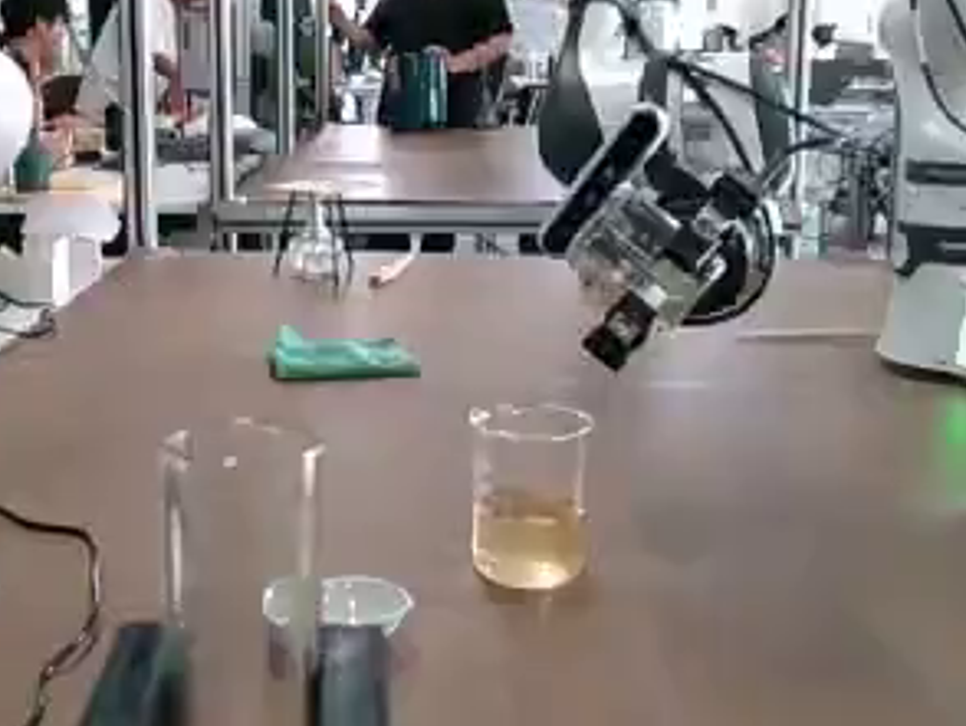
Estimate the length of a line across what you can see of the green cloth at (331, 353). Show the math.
True size ~ 14.3 cm
Opposite edges: (271, 353), (409, 353)
Size in the image = 409 - 271 = 138 px
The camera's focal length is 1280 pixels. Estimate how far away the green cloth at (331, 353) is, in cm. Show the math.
Depth = focal length * true size / size in the image = 1280 * 14.3 / 138 = 132.6 cm
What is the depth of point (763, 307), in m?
1.563
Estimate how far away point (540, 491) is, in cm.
76.2
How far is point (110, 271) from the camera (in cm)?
186.5
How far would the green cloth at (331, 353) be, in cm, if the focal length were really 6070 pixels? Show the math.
Depth = focal length * true size / size in the image = 6070 * 14.3 / 138 = 629.0 cm
